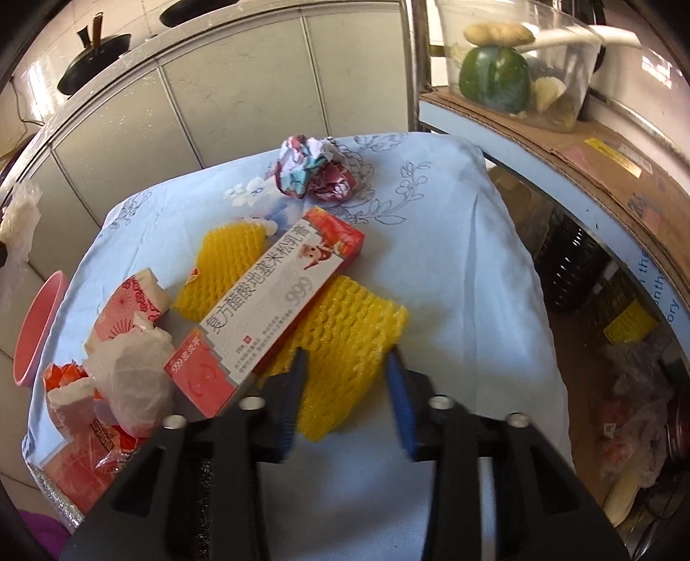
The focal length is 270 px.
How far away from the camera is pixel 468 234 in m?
0.167

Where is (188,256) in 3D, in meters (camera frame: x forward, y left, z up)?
(0.206, 0.141, 0.025)

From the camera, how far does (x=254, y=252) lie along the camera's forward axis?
0.179 meters

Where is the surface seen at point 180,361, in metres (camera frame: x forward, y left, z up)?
(0.115, 0.086, -0.040)

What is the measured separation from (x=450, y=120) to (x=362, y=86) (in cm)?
57.0

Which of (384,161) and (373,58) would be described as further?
(373,58)

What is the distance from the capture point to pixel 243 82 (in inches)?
20.14

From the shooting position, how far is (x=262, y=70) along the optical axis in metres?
0.509

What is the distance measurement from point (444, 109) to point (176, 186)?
362 mm

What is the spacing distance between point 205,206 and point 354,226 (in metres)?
0.171

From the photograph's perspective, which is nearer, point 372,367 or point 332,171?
point 372,367

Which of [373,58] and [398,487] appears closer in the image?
[398,487]

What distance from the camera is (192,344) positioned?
0.119 m

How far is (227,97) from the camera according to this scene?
52.4cm

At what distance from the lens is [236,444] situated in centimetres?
5.8

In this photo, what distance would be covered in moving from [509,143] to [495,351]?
22.7 cm

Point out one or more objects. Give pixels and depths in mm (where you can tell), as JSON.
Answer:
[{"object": "crumpled paper ball", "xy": [311, 173], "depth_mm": 185}, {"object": "yellow foam net", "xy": [345, 341]}]

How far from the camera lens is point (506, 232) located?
0.162 meters
